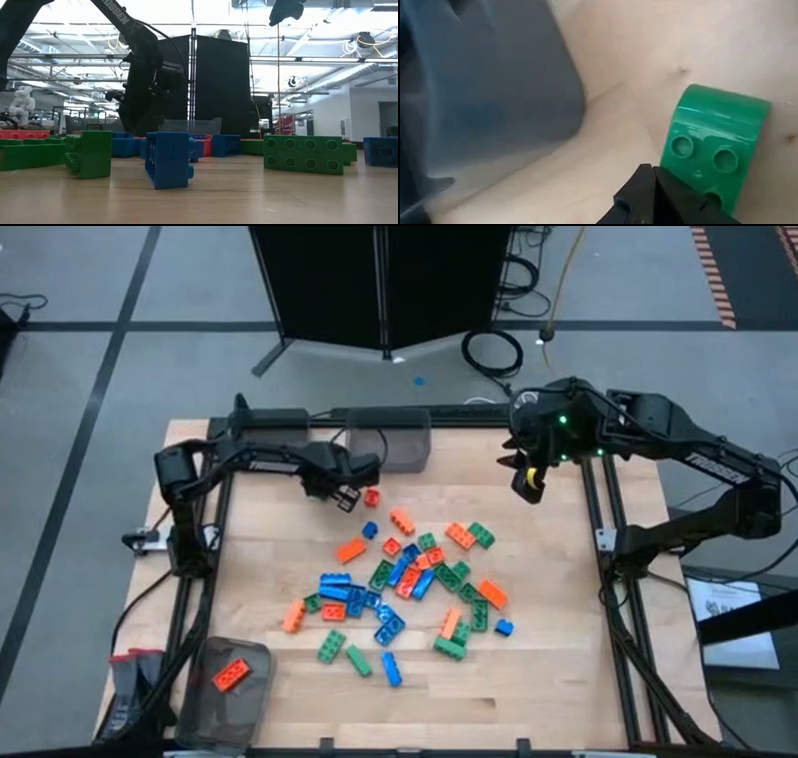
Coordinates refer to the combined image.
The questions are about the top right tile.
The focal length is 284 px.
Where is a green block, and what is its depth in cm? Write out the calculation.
Position in the image: (713, 156)
Endpoints: (669, 129), (751, 159)
Span in pixels = √((751 - 669)² + (159 - 129)²) = 87 px
Physical span ≈ 2.9 cm
Distance = focal length × physical span / span in pixels = 284 × 2.9 / 87 = 9.5 cm
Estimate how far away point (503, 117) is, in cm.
11.7
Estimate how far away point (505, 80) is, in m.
0.119
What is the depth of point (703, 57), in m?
0.118
